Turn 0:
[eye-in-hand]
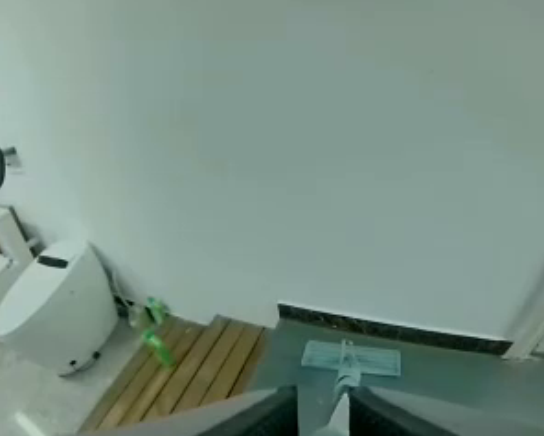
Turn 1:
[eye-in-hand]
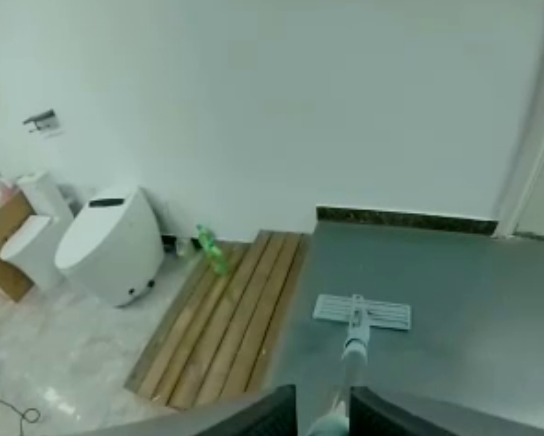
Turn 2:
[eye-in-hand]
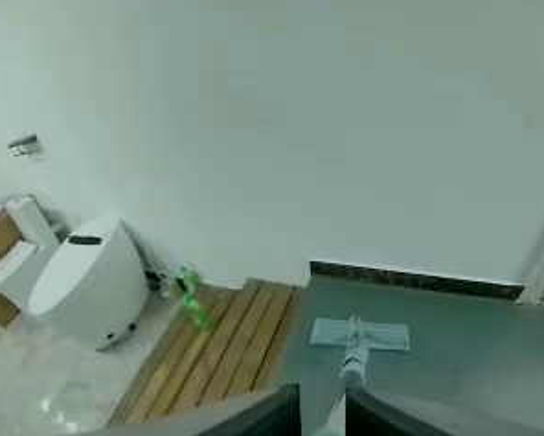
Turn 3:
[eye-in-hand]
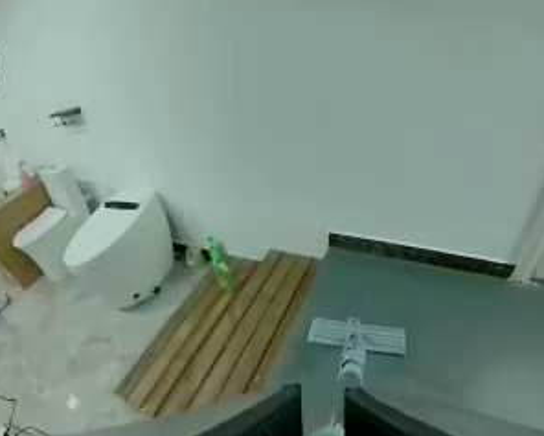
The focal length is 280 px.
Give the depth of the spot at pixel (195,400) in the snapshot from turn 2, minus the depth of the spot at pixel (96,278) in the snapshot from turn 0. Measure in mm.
-526 mm

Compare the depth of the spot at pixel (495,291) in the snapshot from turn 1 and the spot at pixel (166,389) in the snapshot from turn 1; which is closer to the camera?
the spot at pixel (495,291) in the snapshot from turn 1

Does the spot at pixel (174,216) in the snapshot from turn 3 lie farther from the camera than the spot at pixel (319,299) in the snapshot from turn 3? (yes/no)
yes

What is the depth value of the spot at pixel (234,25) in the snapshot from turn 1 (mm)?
1138 mm

